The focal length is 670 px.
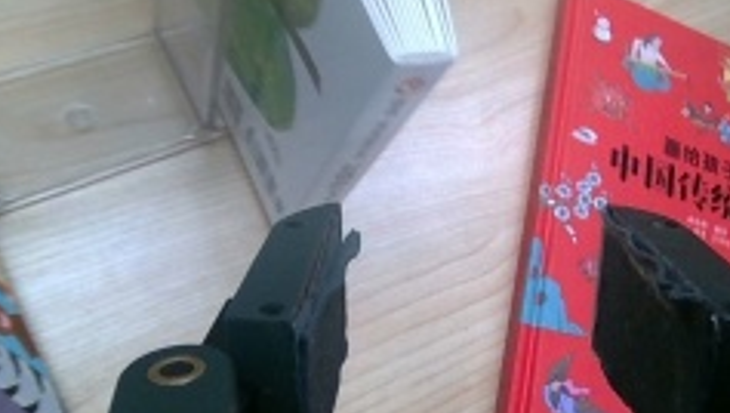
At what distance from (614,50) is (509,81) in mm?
55

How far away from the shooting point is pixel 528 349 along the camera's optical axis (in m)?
0.256

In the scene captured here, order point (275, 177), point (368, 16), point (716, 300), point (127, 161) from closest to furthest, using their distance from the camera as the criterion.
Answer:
1. point (716, 300)
2. point (368, 16)
3. point (275, 177)
4. point (127, 161)

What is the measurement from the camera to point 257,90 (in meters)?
0.213

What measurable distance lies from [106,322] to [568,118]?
206 millimetres

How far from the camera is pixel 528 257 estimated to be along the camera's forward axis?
0.272 m

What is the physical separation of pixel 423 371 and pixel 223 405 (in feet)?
0.640

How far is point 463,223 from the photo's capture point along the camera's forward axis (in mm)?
278

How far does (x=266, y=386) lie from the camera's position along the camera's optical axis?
77 mm

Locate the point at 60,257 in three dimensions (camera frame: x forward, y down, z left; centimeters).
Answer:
(23.3, 1.8, 10.3)

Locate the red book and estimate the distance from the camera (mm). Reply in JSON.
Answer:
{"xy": [697, 143], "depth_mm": 313}

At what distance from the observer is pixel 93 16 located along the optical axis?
0.866 ft

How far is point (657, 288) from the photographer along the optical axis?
82 millimetres

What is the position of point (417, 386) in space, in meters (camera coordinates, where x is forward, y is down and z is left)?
(0.251, 0.069, -0.020)

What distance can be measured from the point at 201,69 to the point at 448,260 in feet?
0.392

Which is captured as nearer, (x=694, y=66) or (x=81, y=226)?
(x=81, y=226)

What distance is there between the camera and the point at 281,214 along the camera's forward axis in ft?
0.774

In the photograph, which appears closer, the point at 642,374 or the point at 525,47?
the point at 642,374
